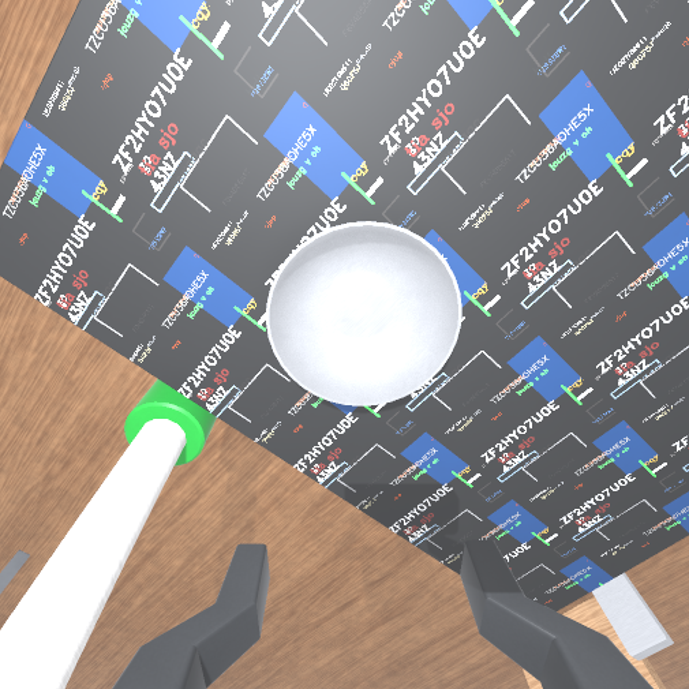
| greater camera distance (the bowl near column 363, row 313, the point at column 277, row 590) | the point at column 277, row 590 |
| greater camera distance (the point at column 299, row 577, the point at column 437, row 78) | the point at column 299, row 577 |
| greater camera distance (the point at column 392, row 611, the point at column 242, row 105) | the point at column 392, row 611 |
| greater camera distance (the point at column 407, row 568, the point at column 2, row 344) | the point at column 407, row 568 |
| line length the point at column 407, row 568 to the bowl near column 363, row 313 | 1.82 m |
